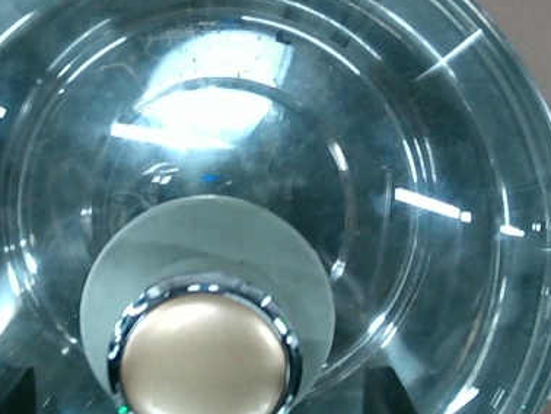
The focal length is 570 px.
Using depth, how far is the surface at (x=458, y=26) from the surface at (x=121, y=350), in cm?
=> 14.6
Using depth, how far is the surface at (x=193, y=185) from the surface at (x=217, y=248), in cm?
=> 13.0
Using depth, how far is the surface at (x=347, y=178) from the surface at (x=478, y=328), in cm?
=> 9.0
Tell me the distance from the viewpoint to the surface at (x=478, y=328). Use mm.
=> 220
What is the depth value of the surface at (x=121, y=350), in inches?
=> 5.2
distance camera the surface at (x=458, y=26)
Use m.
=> 0.189
